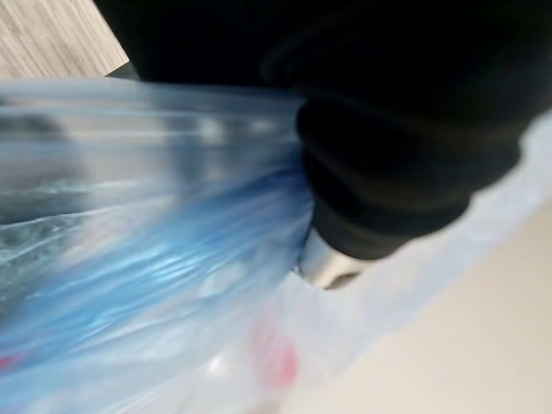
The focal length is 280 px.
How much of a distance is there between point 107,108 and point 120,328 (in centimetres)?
9.4

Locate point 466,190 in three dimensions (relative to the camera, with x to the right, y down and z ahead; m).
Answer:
(0.046, -0.004, 0.067)

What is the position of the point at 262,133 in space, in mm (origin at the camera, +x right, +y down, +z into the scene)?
(-4, -24, 92)

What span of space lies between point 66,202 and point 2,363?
0.080m

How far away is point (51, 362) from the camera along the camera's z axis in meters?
0.123

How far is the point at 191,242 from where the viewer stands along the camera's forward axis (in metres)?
0.101

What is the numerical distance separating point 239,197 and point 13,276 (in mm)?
75

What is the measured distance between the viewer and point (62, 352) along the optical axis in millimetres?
120

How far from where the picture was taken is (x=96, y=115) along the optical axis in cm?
8.5

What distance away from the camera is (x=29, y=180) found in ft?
0.283

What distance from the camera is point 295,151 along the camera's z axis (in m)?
0.097

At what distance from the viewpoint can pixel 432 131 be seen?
6.2cm

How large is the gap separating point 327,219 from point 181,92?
0.056 metres

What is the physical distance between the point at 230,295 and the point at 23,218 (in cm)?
8.3

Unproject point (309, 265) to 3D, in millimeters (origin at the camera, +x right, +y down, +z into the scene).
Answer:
(14, 24, 112)

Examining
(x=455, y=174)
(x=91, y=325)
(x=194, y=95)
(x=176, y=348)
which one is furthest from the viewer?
(x=176, y=348)

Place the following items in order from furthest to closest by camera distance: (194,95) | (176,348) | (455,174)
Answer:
1. (176,348)
2. (194,95)
3. (455,174)

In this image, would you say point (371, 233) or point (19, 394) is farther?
point (19, 394)

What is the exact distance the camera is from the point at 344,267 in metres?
0.100

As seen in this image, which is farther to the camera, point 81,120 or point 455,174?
point 81,120

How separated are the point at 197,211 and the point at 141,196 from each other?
1.9cm

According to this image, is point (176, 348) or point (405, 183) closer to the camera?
point (405, 183)

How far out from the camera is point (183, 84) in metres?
0.076
